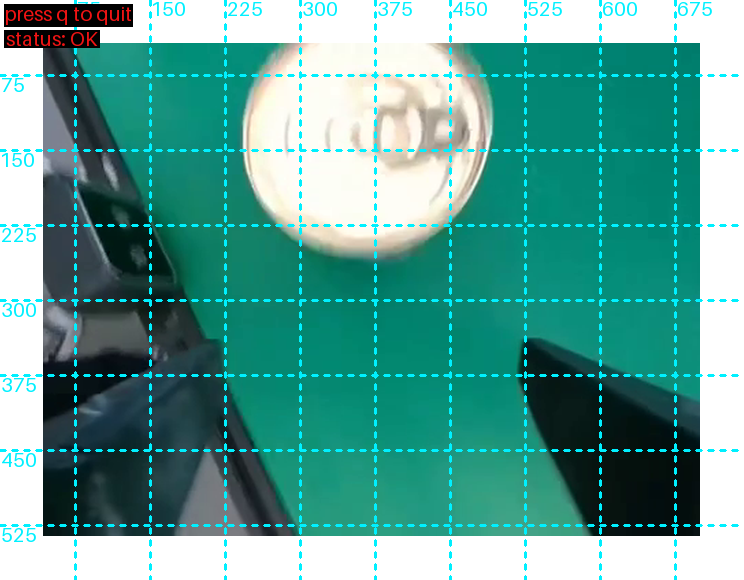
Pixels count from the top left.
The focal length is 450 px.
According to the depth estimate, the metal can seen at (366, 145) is 0.162 m from the camera.
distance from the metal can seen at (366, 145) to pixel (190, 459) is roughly 0.120 m
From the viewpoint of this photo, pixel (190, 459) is 0.085 m away.
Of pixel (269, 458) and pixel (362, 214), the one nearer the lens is pixel (362, 214).
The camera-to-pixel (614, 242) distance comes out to 0.199 m.
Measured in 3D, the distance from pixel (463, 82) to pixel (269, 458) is 0.174 m.
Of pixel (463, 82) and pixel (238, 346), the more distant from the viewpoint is pixel (238, 346).
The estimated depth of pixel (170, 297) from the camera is 0.193 m.
